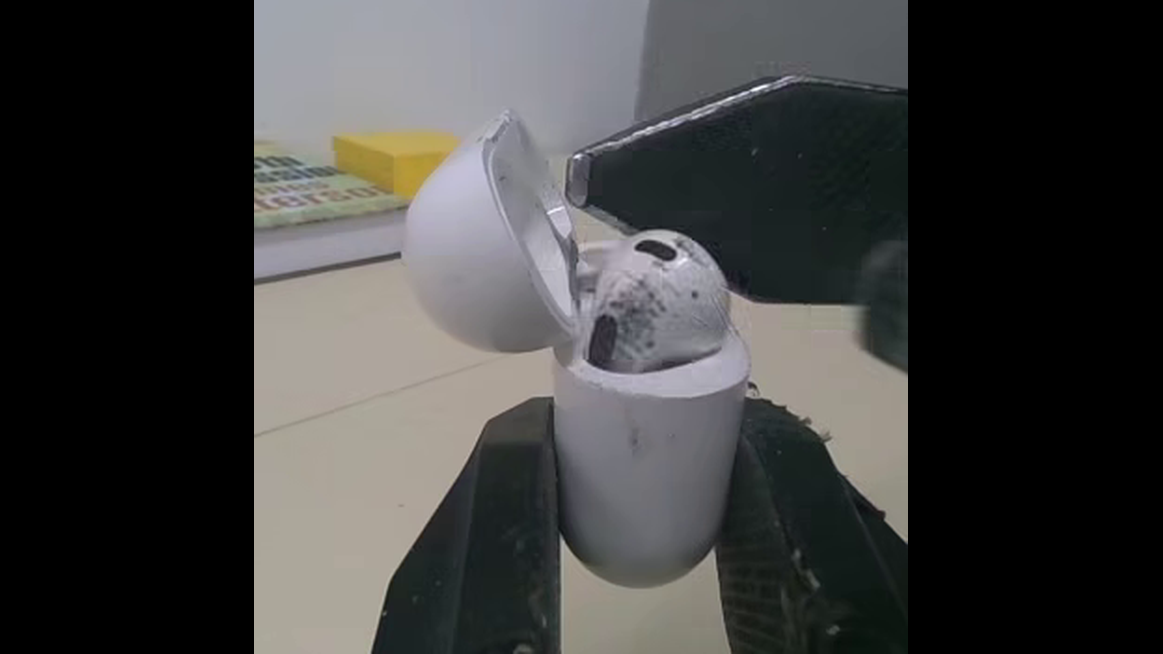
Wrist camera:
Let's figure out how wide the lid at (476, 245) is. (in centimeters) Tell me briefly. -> A grasp on the lid at (476, 245) requires a jaw opening of about 1.9 centimetres.
